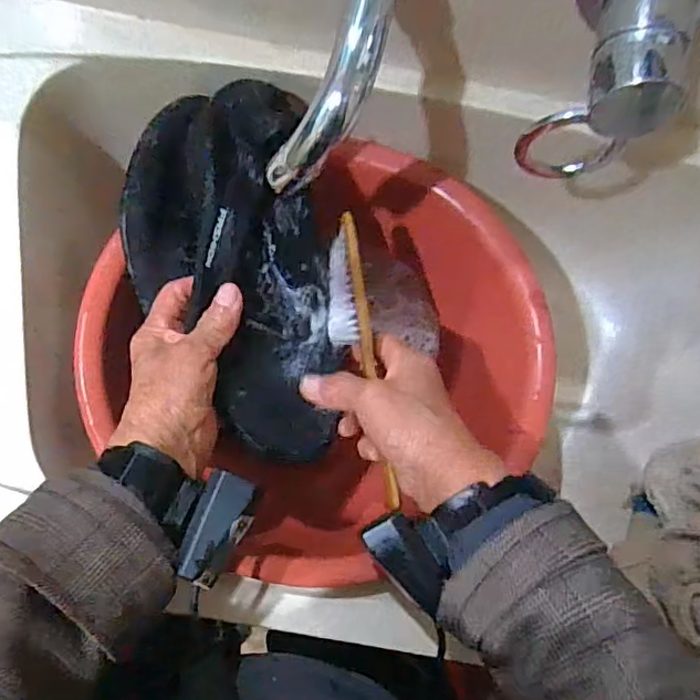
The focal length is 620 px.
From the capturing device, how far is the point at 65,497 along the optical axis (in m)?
0.316

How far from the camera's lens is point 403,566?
1.223ft

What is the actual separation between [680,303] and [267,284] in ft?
1.198

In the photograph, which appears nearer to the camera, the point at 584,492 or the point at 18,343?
the point at 18,343

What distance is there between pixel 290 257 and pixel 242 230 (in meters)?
0.039

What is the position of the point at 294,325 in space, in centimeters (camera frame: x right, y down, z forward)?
(-4.2, -1.6, 45.5)

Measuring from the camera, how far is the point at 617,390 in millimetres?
621

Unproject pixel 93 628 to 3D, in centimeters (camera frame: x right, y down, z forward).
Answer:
(-13.1, 14.2, 28.7)

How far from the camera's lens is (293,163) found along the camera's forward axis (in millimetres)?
363

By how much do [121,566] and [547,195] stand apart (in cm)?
51.8

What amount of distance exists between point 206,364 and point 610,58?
27.3 cm

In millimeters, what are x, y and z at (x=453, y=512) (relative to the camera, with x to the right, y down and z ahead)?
(60, 96, 361)

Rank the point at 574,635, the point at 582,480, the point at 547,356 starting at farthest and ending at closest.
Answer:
the point at 582,480, the point at 547,356, the point at 574,635

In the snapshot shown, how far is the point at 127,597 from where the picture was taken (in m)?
0.304

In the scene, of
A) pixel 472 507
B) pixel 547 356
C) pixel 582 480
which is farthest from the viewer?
pixel 582 480

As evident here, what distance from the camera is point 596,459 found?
607 millimetres

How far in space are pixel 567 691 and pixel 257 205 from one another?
1.149ft

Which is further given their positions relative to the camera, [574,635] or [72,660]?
[574,635]

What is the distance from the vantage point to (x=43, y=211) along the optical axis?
0.573 meters

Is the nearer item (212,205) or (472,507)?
(472,507)

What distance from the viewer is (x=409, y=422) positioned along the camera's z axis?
0.389 m

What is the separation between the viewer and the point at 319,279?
45.7cm

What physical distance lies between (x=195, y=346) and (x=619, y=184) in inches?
13.93
